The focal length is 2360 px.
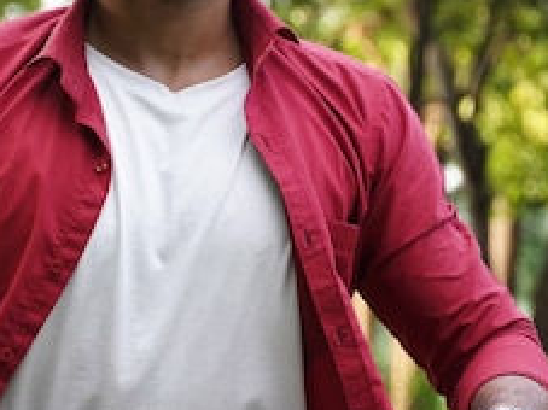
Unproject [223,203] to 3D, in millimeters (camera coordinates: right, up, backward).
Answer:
(-98, 2, -4561)

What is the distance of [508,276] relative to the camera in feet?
80.2

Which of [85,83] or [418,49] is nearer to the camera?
[85,83]

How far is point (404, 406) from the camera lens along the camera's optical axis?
700 inches

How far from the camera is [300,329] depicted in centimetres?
459

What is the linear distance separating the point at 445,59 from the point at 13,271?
15635 millimetres

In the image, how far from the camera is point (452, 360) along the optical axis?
4714mm

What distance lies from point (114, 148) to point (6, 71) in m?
0.28

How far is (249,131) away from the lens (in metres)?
4.61

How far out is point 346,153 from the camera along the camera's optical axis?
186 inches

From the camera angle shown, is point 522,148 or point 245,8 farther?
point 522,148

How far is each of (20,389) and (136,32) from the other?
79 centimetres

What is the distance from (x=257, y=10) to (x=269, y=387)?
2.64ft

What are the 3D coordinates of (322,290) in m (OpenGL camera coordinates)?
(0.09, -0.16, -4.50)

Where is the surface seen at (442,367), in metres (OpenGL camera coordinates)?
(0.34, -0.32, -4.74)

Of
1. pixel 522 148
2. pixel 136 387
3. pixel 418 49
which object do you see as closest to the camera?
pixel 136 387

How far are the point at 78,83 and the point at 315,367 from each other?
0.72 metres

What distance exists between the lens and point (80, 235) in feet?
14.6

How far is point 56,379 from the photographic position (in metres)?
4.49

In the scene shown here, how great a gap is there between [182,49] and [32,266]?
63cm

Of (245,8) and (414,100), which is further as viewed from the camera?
(414,100)

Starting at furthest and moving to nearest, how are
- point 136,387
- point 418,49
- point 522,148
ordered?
point 522,148 → point 418,49 → point 136,387

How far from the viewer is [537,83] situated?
2354 cm
